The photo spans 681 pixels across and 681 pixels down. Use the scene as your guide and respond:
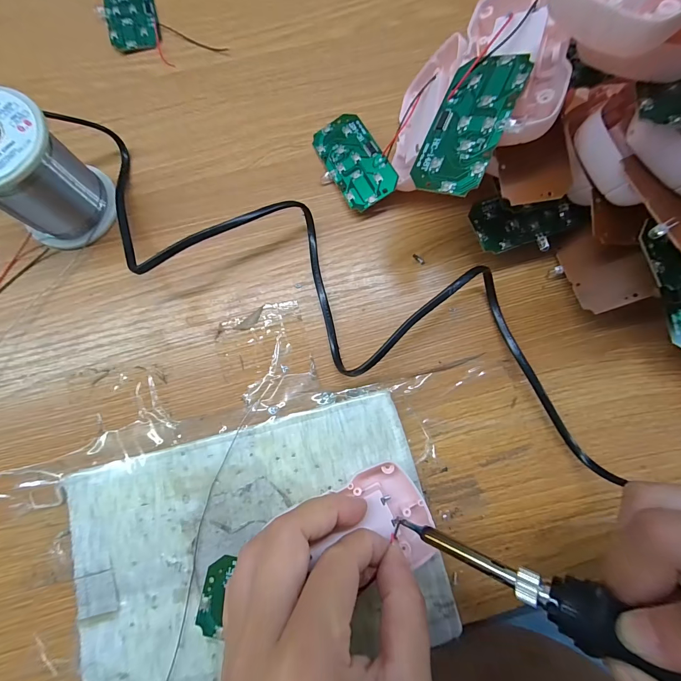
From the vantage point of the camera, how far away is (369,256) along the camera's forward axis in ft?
0.75

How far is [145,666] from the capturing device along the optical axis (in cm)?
17.6

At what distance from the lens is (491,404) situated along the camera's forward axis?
0.692 feet

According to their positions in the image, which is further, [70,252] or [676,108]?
[70,252]

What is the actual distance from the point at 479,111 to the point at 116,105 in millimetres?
257

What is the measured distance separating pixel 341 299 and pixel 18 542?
9.37 inches

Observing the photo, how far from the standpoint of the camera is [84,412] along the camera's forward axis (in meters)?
0.21

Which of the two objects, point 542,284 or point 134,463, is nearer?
point 134,463

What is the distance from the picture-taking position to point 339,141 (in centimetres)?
23.7

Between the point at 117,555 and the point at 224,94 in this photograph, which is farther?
the point at 224,94

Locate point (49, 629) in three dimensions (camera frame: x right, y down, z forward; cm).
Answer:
(-16.2, 16.1, 18.5)

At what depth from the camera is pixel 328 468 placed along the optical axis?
19.6 cm

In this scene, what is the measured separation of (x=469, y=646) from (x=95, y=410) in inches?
11.12

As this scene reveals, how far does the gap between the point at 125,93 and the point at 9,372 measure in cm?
21.6

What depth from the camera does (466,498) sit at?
0.656 feet

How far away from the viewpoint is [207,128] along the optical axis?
24.7cm

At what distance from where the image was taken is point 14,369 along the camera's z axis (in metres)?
0.21

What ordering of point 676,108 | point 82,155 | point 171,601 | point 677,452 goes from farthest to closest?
point 82,155 → point 677,452 → point 171,601 → point 676,108

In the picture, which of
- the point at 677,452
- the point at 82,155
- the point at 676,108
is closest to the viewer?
the point at 676,108

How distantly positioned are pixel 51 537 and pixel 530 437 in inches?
11.49

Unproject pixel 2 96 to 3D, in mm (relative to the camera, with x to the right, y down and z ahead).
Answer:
(-180, -130, 176)

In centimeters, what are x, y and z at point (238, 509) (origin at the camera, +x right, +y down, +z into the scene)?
(-5.9, 9.8, 19.2)

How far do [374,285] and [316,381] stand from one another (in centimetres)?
7.5
